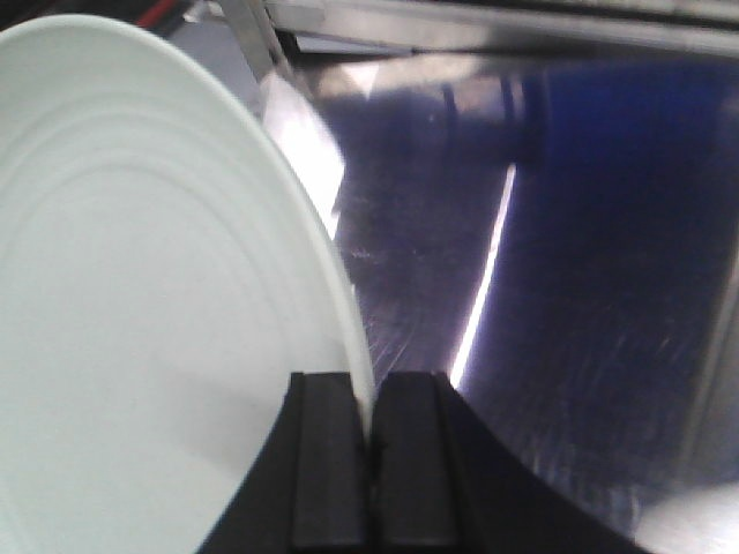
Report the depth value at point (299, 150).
Around 0.524 m.
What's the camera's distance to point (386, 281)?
Around 0.437 m.
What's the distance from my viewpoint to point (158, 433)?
Around 0.158 m.
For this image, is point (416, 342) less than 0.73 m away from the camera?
Yes.
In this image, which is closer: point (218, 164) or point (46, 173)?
Point (218, 164).
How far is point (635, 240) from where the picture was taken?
Around 0.393 m.
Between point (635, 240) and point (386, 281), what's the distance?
Around 0.178 m.
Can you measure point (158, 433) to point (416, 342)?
Around 0.252 m.
